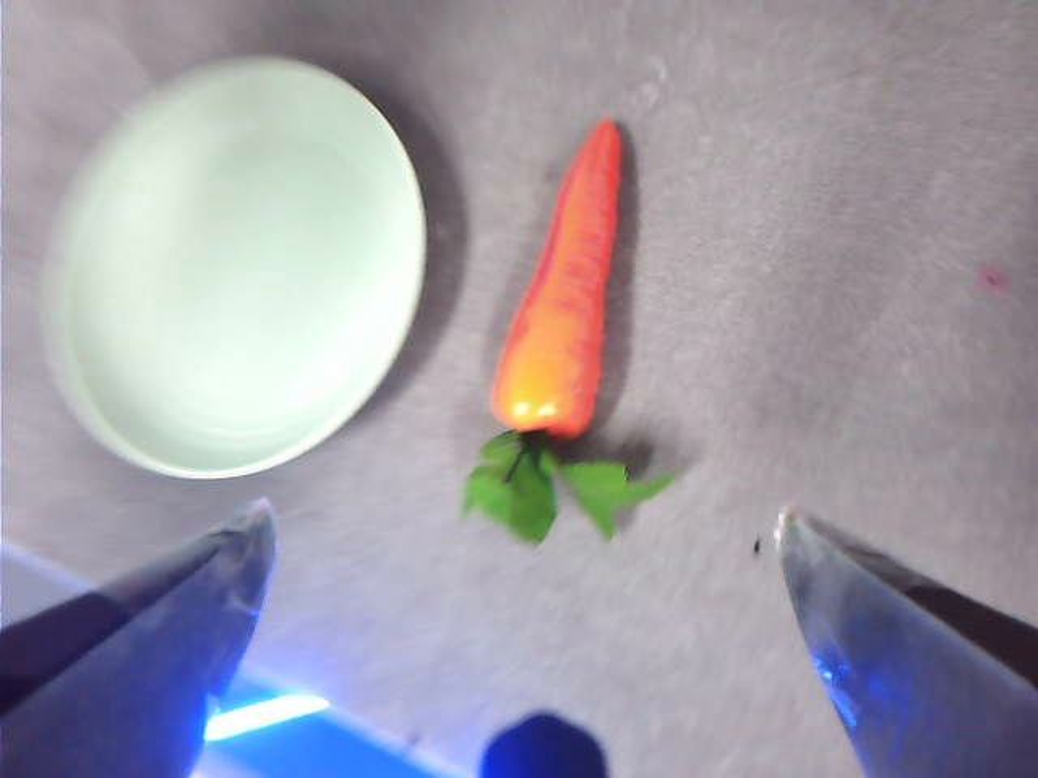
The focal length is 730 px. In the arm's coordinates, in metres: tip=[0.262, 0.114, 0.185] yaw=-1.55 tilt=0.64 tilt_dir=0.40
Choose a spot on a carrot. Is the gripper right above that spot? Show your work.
Carrot: at (563, 292)
Spot straight below the gripper: (636, 540)
Offset right in the image ≈ -0.024 m
Offset up in the image ≈ 0.096 m
Image right, in the arm's axes = (cos(yaw), sin(yaw)) = (cos(-1.55), sin(-1.55)) = (0.021, -1.000)
Image up, in the arm's axes = (-sin(yaw), cos(yaw)) = (1.000, 0.021)
Move = offset right · image right + offset up · image up = -0.024 · (0.021, -1.000) + 0.096 · (1.000, 0.021) = (0.095, 0.026) m
Goal = tip + move = (0.262, 0.114) + (0.095, 0.026) = (0.357, 0.140) m
Length of the move = √(0.095² + 0.026²) = 0.098 m
Lined up (within 0.02 m)? 0.098 ≥ 0.02, so no
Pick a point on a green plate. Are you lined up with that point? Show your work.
Green plate: at (235, 261)
Spot straight below the gripper: (636, 540)
Offset right in the image ≈ -0.195 m
Offset up in the image ≈ 0.133 m
Image right, in the arm's axes = (cos(yaw), sin(yaw)) = (cos(-1.55), sin(-1.55)) = (0.021, -1.000)
Image up, in the arm's axes = (-sin(yaw), cos(yaw)) = (1.000, 0.021)
Move = offset right · image right + offset up · image up = -0.195 · (0.021, -1.000) + 0.133 · (1.000, 0.021) = (0.129, 0.198) m
Goal = tip + move = (0.262, 0.114) + (0.129, 0.198) = (0.391, 0.312) m
Length of the move = √(0.129² + 0.198²) = 0.236 m
Lined up (within 0.02 m)? 0.236 ≥ 0.02, so no
